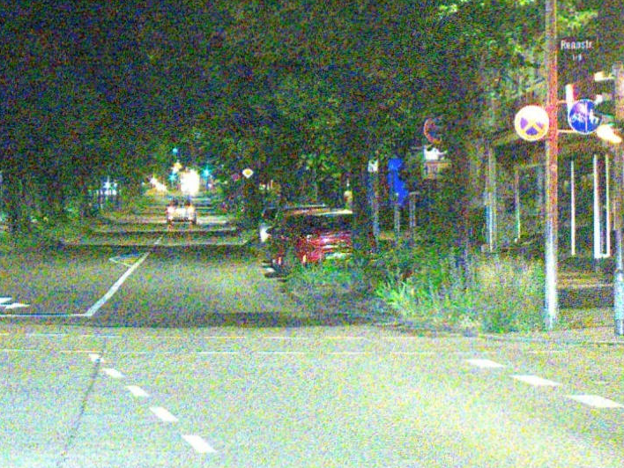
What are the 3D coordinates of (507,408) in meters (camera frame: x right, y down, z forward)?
(1.50, 1.33, 23.38)

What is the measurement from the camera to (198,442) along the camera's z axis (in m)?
19.8

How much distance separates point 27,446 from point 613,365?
1166 cm

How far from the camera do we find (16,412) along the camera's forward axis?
22.5 metres

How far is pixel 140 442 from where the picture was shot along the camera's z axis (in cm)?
1983

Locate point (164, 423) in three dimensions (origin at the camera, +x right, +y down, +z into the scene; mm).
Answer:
(-1058, 1354, 21681)

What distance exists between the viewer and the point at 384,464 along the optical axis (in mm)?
18157

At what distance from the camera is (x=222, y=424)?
21664 mm

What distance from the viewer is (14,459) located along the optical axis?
18202mm

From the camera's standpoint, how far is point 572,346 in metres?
33.3

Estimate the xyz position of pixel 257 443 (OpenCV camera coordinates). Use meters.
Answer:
(-0.36, 1.37, 19.83)

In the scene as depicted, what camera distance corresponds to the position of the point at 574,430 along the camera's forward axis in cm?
2138

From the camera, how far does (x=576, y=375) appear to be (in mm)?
28312
